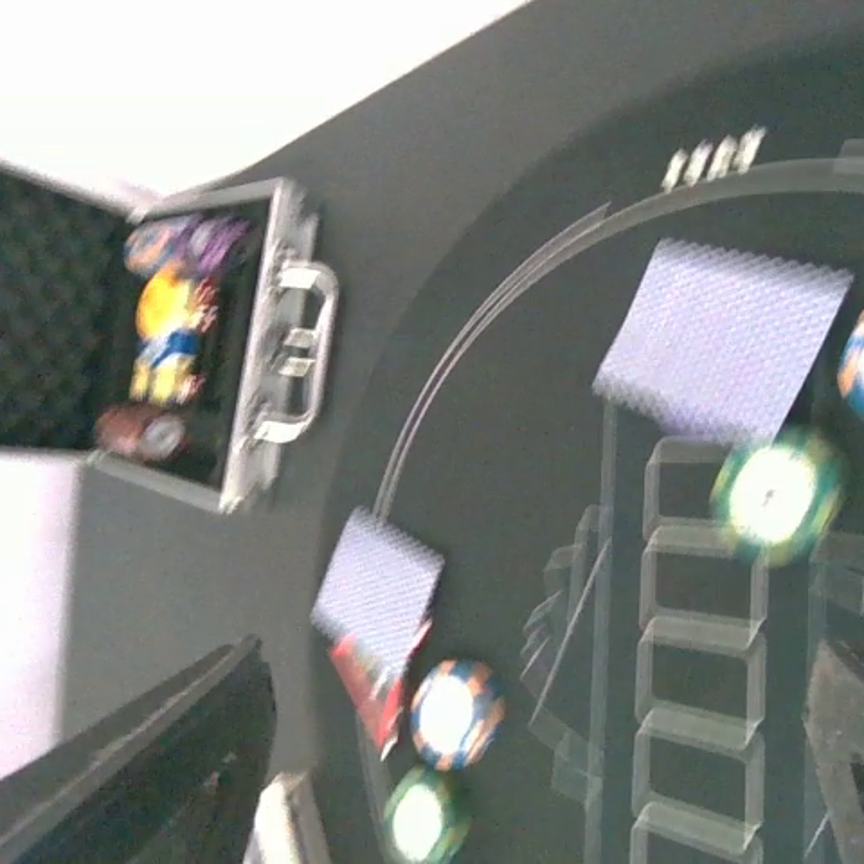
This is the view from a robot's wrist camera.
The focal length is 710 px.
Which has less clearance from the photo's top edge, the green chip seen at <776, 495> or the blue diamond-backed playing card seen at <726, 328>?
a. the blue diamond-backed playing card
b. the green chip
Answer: a
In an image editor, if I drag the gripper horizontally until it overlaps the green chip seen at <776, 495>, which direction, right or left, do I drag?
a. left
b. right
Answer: b
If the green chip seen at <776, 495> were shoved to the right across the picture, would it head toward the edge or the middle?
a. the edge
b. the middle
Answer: a
